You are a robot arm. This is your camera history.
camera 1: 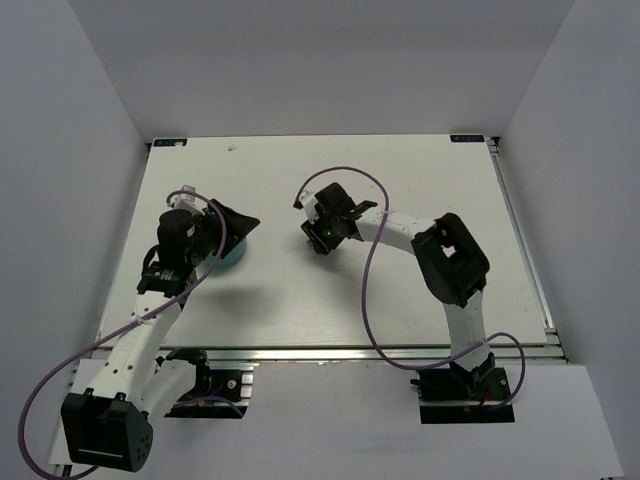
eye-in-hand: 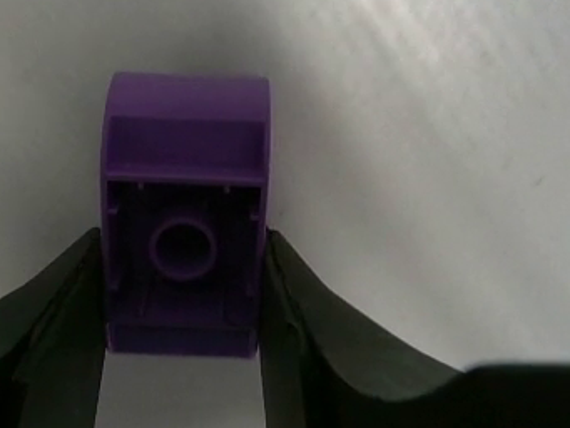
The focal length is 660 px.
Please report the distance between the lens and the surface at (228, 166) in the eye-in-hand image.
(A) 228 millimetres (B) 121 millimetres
(B)

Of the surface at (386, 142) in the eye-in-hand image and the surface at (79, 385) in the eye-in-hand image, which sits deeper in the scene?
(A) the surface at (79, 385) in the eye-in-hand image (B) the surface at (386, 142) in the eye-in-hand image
(B)

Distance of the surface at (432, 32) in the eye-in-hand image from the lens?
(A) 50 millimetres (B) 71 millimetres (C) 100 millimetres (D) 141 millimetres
(D)

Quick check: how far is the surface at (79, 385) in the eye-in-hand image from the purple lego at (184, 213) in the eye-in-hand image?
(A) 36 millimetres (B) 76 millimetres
(A)

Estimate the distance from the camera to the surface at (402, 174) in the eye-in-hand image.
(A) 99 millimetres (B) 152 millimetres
(B)

